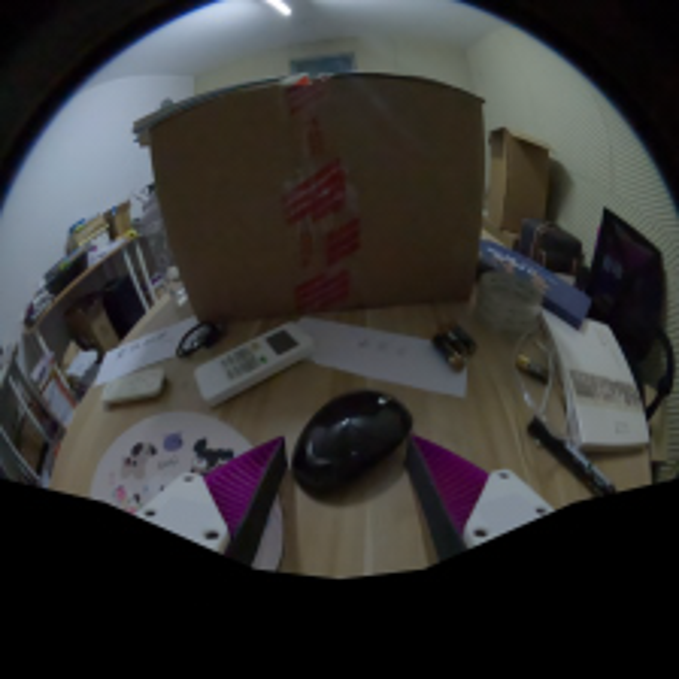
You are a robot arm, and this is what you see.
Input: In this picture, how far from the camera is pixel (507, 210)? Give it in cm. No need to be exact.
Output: 142 centimeters
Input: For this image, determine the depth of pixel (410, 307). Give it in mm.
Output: 362 millimeters
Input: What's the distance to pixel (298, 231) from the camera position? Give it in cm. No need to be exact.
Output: 29 centimeters
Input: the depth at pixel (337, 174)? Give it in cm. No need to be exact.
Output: 25 centimeters
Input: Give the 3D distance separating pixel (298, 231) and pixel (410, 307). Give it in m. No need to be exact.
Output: 0.18 meters
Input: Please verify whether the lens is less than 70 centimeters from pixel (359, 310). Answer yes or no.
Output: yes
